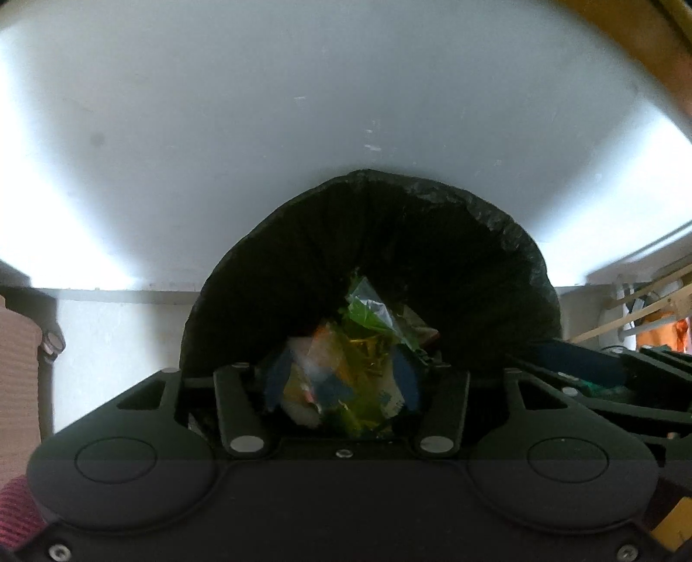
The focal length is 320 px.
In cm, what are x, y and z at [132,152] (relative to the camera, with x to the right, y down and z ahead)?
(-18.1, -10.4, 22.1)

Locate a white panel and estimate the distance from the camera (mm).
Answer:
(303,108), 214 mm

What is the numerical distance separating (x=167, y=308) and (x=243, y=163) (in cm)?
43.1

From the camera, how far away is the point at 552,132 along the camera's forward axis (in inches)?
9.33

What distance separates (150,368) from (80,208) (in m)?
0.367

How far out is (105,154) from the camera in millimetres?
213

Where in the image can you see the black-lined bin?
(433, 242)

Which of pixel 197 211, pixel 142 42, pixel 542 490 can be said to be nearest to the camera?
pixel 542 490

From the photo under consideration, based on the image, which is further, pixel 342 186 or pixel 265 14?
pixel 342 186

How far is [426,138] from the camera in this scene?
0.844 feet

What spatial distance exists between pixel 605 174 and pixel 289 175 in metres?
0.375

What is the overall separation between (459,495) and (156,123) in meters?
0.273

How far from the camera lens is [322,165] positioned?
283 mm

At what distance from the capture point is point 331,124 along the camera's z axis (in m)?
0.233

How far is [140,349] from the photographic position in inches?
20.94

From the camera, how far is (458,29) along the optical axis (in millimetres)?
148

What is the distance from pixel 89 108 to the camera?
0.161 metres

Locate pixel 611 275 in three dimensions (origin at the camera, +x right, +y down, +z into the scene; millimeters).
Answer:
(824, 4, 742)

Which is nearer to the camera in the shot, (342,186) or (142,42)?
(142,42)
